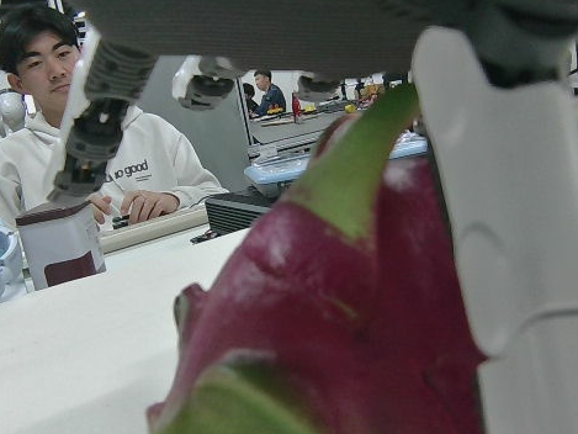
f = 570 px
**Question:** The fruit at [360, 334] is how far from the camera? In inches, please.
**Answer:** Depth: 3.8 inches.

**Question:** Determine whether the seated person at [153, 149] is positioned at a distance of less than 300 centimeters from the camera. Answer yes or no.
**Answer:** yes

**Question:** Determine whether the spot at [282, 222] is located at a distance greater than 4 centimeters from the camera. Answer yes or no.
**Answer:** yes

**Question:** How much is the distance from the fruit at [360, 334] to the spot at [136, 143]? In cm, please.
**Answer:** That's roughly 139.5 centimeters.

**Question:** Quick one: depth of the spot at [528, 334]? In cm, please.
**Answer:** Estimated at 7.0 centimeters.

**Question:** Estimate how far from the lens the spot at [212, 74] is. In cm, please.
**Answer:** It's about 20.0 centimeters away.

